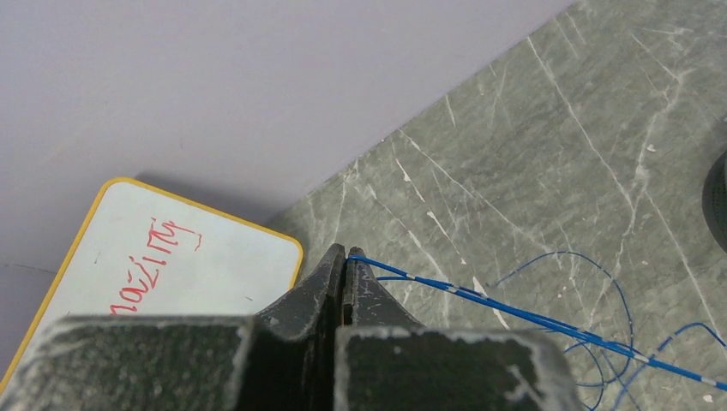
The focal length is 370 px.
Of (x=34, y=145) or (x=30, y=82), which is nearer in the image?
(x=30, y=82)

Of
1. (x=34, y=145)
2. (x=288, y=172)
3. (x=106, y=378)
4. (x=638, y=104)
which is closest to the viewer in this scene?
(x=106, y=378)

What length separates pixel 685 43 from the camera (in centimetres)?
46.6

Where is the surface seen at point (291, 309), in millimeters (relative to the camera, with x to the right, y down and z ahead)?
(-16, 23, 83)

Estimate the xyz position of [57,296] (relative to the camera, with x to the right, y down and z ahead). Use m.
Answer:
(-0.356, 0.104, 0.426)

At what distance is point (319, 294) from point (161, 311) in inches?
18.51

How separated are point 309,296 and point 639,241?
0.451 meters

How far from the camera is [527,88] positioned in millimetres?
538

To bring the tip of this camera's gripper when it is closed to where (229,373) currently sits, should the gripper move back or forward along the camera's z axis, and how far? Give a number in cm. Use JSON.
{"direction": "back", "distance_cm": 11.8}

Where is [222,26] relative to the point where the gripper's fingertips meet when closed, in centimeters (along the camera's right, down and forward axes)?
(-14.8, -21.7, 25.5)

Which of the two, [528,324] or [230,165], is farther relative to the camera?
[230,165]

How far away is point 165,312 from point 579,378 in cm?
49.6

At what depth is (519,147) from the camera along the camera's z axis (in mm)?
510

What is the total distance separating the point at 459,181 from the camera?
53.0cm

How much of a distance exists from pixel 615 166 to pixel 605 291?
0.507 ft

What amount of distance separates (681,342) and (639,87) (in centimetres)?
31.0

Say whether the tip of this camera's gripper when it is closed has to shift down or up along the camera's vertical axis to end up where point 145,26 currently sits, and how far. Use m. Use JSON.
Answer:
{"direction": "up", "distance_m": 0.204}

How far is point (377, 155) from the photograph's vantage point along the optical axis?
24.07 inches

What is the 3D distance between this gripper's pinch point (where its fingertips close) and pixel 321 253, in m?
0.446

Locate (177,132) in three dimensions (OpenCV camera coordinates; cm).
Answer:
(-24.0, -9.8, 47.8)

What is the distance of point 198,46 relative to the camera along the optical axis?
410mm

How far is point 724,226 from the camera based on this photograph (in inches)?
14.83

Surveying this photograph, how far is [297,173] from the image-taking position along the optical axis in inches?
24.08

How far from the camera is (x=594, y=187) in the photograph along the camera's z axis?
0.449 metres

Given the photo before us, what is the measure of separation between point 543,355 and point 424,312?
18.53 inches

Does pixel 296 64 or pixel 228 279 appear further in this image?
pixel 228 279

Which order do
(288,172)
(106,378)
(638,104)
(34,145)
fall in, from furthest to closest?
(288,172)
(638,104)
(34,145)
(106,378)
